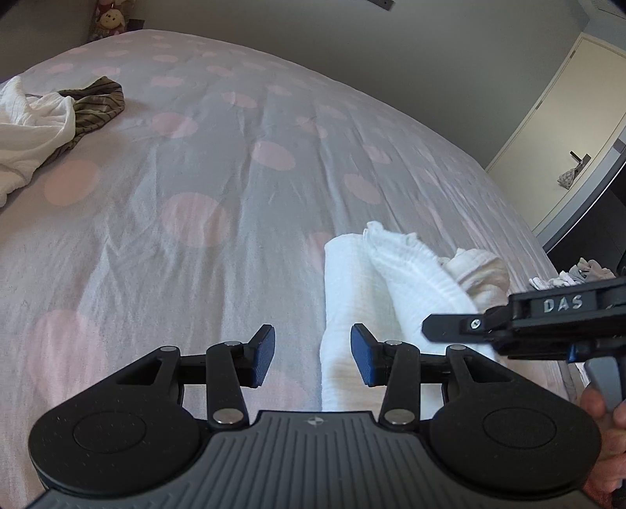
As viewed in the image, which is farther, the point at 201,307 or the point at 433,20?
the point at 433,20

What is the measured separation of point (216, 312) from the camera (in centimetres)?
21.1

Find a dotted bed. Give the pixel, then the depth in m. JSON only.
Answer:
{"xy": [219, 165], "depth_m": 0.326}

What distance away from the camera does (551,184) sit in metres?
1.532

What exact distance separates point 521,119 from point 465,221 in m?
2.138

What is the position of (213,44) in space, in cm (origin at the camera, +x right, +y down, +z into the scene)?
(-34.4, -72.1, 74.3)

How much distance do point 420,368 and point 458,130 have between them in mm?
2373

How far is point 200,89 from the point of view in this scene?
1.460 feet

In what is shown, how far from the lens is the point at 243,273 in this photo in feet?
0.808

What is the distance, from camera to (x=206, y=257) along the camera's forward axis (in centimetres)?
23.9

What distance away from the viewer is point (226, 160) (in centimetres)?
33.8

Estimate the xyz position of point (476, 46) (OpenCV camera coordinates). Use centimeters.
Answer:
(114.9, -149.2, 140.1)

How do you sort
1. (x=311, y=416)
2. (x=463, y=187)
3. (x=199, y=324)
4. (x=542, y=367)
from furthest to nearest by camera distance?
(x=463, y=187), (x=542, y=367), (x=199, y=324), (x=311, y=416)

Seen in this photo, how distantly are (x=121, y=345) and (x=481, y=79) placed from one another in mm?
2406

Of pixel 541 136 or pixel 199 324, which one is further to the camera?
pixel 541 136

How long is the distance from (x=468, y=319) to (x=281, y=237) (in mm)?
198

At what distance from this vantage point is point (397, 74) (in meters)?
1.622

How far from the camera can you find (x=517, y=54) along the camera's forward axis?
136.8cm
